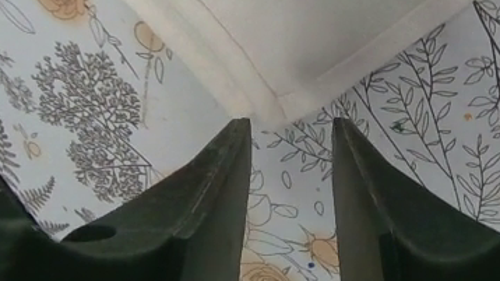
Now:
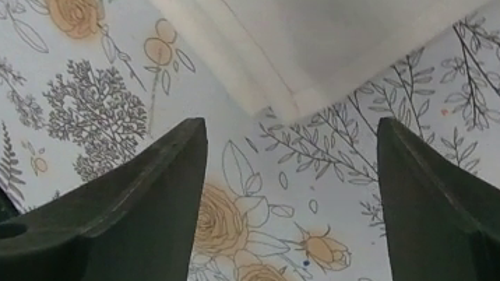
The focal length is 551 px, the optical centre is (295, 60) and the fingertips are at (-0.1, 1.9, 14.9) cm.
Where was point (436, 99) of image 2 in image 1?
[458, 102]
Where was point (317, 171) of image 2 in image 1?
[323, 172]
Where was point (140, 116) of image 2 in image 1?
[133, 105]
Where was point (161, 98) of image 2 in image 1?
[154, 87]
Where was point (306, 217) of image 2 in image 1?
[311, 218]
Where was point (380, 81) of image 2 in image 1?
[395, 80]
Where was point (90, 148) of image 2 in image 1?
[82, 135]
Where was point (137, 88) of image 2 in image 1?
[129, 75]
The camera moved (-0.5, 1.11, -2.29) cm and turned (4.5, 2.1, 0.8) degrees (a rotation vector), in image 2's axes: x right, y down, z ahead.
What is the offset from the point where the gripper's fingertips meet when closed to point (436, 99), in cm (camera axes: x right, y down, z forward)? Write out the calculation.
Same point in image 1: (458, 102)
Lens distortion: small
Without the rotation = (458, 102) rotated by (-4.5, -2.1, -0.8) degrees = (438, 143)
Parallax in y = 143 − 99 = 44 px
Pixels from centre = 143 − 60 = 83 px
Depth = (focal length × move down − pixels from centre × move ahead) / parallax = (551 × 1.11 − 83 × (-2.29)) / 44 = (611.61 − (-190.07)) / 44 = 801.68 / 44 = 18.2 cm
Right of the camera = (x − centre x) × depth / focal length = (436 − 295) × 18.2 / 551 = 4.7 cm
Down from the camera = (y − centre y) × depth / focal length = (99 − 60) × 18.2 / 551 = 1.3 cm
Offset = (right, down, depth) − fingertips = (4.7, 1.3, 18.2) − (-0.1, 1.9, 14.9) = (4.8, -0.6, 3.3) cm
Would closing now pinch that exact spot? no
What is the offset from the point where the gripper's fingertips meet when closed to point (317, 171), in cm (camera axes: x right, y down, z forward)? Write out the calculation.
Same point in image 1: (323, 172)
Lens distortion: small
Without the rotation = (323, 172) rotated by (-4.5, -2.1, -0.8) degrees = (305, 217)
Parallax in y = 217 − 171 = 46 px
Pixels from centre = 217 − 60 = 157 px
Depth = (focal length × move down − pixels from centre × move ahead) / parallax = (551 × 1.11 − 157 × (-2.29)) / 46 = (611.61 − (-359.53)) / 46 = 971.14 / 46 = 21.1 cm
Right of the camera = (x − centre x) × depth / focal length = (317 − 295) × 21.1 / 551 = 0.8 cm
Down from the camera = (y − centre y) × depth / focal length = (171 − 60) × 21.1 / 551 = 4.3 cm
Offset = (right, down, depth) − fingertips = (0.8, 4.3, 21.1) − (-0.1, 1.9, 14.9) = (0.9, 2.4, 6.2) cm
Would closing now pinch that exact spot? no
